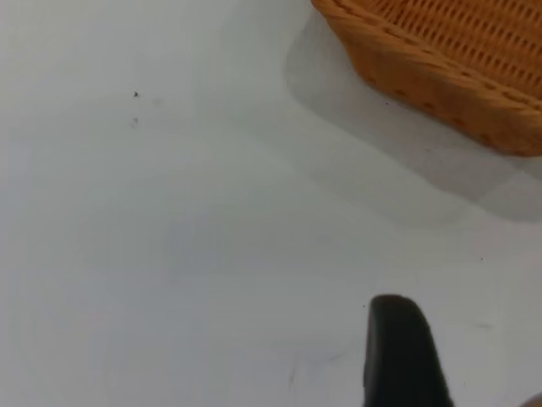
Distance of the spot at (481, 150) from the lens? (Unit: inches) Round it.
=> ~19 in
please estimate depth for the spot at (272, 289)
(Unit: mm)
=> ~450 mm
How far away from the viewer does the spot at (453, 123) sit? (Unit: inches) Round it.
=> ~19 in
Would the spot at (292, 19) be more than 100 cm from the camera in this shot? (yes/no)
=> no
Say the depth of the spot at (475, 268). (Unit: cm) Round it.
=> ~45 cm
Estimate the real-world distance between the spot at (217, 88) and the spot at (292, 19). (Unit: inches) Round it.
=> ~3 in
